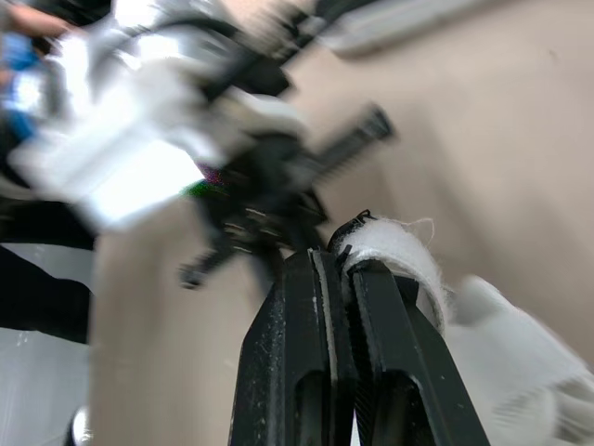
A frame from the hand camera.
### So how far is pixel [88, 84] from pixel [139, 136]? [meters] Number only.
0.022

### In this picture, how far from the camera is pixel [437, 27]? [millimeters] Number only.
207

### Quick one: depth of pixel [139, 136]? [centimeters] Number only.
10.1

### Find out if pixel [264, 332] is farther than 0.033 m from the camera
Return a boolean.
True

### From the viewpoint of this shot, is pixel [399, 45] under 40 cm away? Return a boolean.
True

